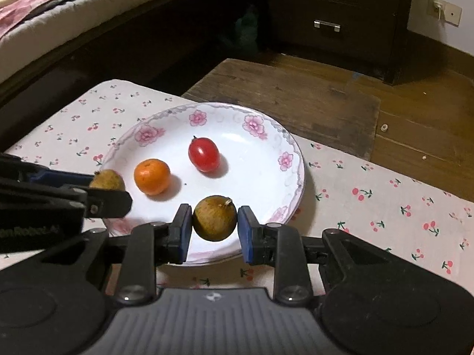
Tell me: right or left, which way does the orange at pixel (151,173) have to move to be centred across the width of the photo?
Right.

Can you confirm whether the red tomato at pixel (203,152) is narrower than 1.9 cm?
No.

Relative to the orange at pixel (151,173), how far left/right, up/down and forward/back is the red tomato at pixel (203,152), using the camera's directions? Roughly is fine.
5 cm right, then 2 cm up, then 2 cm forward.

